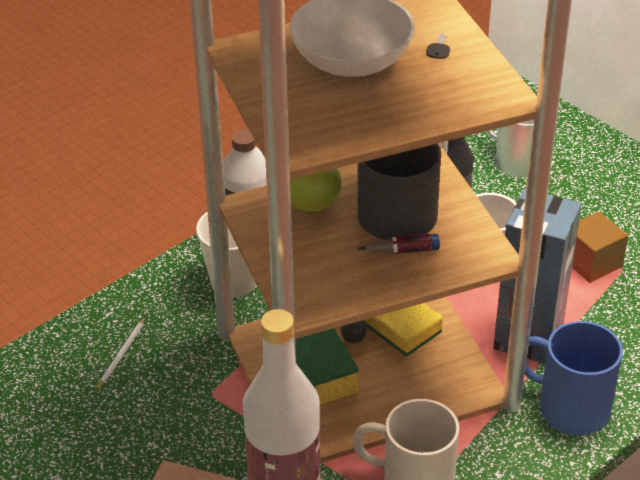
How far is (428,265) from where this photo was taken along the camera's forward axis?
1497 millimetres

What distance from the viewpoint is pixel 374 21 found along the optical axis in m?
1.44

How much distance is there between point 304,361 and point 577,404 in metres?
0.31

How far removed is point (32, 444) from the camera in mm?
1603

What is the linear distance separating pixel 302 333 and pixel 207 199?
0.752ft

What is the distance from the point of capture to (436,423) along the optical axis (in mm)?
1534

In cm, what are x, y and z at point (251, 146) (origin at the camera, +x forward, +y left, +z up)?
(175.4, 8.5, 11.6)

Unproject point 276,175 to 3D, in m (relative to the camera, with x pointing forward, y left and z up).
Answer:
(1.269, 0.039, 0.058)

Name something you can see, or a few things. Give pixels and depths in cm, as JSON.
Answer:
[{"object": "mug", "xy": [574, 390], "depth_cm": 155.7}, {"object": "bottle", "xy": [281, 410], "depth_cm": 136.4}]

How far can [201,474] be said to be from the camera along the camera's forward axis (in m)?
1.54

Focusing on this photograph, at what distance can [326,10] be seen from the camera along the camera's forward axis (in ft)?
4.71

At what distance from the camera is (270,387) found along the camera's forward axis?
1358mm

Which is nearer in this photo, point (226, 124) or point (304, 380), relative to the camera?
point (304, 380)

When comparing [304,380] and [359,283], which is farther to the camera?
[359,283]

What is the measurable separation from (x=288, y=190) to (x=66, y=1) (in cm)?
249.9

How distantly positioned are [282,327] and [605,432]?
483 mm

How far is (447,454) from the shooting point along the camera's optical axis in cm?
147.6

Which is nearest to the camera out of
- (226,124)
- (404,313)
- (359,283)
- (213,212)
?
(359,283)
